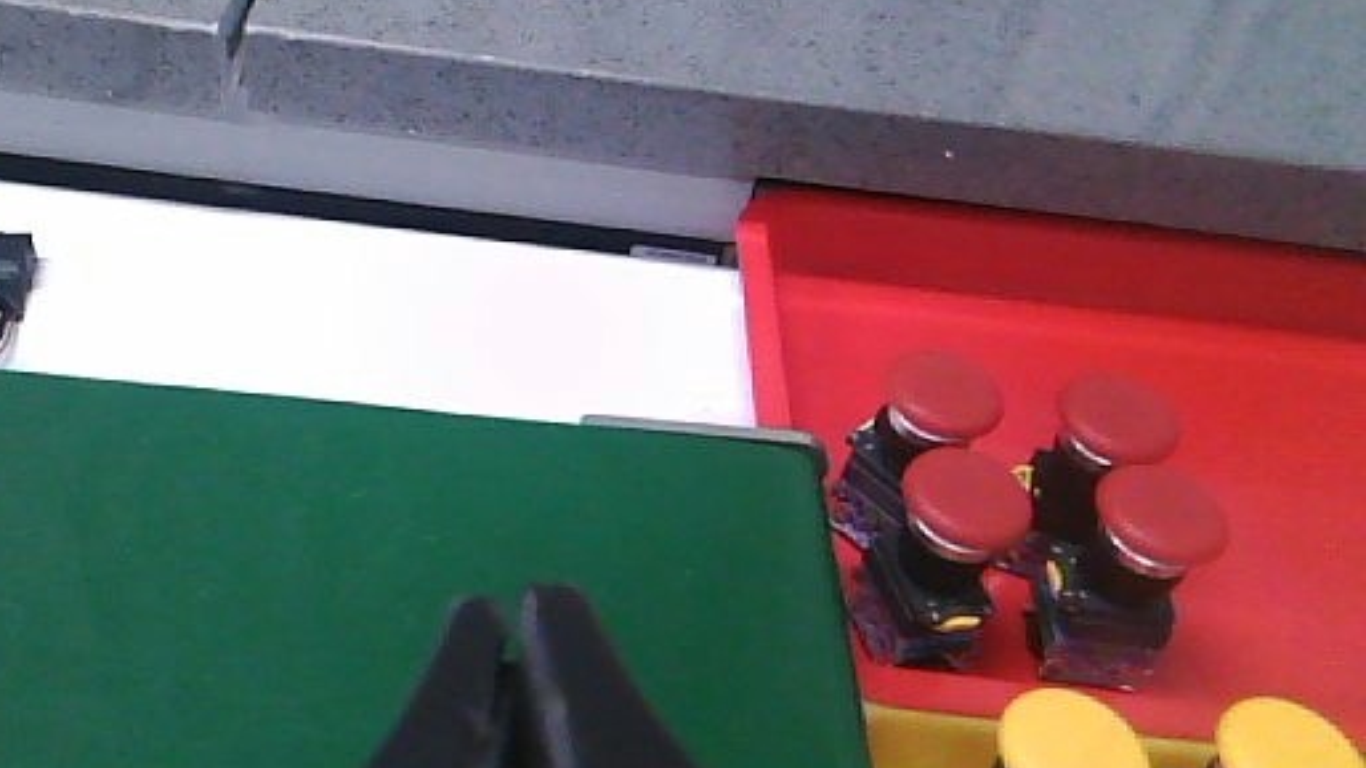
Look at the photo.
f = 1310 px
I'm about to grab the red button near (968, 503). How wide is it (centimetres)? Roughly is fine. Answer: about 4 cm
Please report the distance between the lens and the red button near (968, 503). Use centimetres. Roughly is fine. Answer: about 39 cm
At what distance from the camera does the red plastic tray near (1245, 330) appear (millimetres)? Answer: about 578 mm
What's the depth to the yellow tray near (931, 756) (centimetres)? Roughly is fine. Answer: about 40 cm
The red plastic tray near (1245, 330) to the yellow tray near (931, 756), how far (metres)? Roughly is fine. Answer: about 0.30 m
